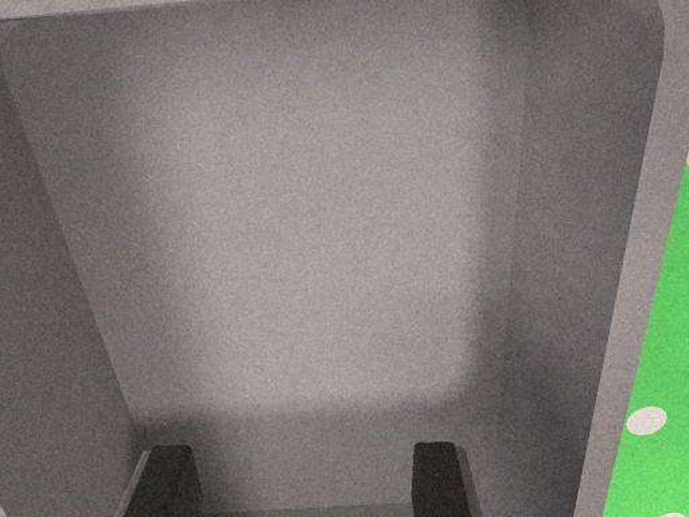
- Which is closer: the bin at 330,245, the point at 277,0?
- The point at 277,0
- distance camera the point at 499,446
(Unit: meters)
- 0.192 m
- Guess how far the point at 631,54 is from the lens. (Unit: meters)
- 0.083 m
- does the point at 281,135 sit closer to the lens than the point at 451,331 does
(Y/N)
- Y
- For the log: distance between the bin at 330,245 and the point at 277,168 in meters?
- 0.029 m
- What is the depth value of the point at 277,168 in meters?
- 0.146 m
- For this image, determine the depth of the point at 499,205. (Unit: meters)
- 0.151 m
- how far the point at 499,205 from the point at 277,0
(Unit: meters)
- 0.083 m
